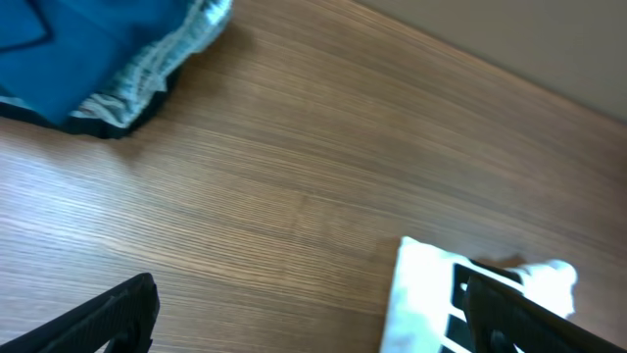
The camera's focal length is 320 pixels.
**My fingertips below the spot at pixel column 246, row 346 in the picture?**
No.

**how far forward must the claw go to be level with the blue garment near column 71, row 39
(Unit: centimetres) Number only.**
16.1

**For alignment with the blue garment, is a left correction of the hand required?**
Yes.

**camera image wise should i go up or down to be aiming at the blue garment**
up

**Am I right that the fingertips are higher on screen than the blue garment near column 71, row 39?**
No.

